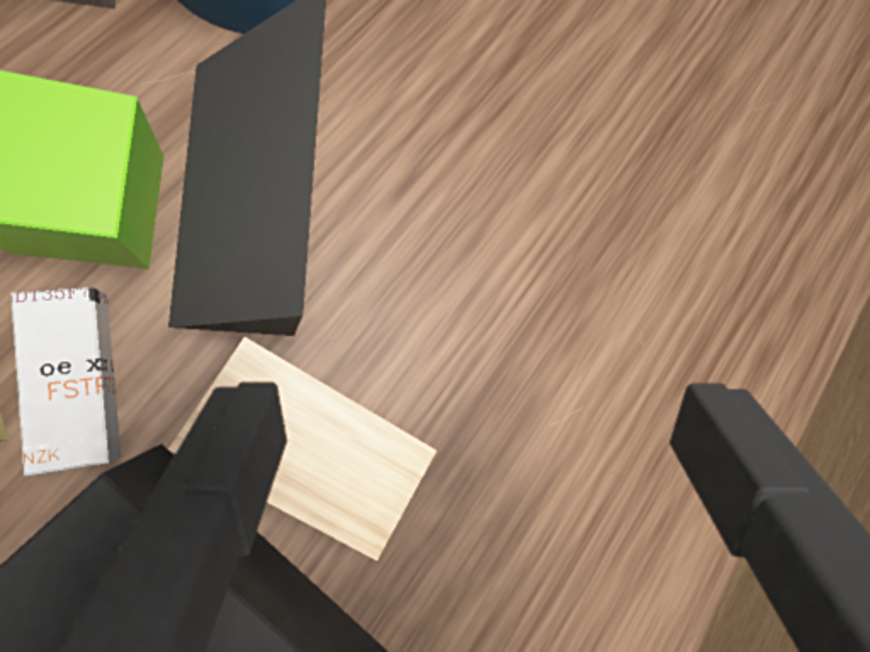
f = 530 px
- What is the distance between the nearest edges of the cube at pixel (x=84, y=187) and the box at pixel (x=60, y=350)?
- Approximately 1.1 centimetres
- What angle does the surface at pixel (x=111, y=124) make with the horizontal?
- Approximately 0 degrees
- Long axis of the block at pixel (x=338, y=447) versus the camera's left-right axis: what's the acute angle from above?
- Approximately 30 degrees
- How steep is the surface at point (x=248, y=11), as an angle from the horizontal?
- Approximately 87 degrees
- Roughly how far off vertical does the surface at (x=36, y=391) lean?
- Approximately 90 degrees
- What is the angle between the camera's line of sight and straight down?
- Approximately 18 degrees
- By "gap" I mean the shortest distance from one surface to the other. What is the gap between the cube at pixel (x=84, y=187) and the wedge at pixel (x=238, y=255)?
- Approximately 0.8 centimetres
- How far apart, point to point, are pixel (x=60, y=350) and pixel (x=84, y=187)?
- Approximately 5.4 centimetres
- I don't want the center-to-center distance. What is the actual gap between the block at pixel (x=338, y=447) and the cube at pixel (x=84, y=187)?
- Approximately 4.6 centimetres
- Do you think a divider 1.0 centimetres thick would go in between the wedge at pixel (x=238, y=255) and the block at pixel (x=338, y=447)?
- No
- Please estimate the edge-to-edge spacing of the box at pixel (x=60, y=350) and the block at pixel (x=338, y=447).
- Approximately 2.2 centimetres
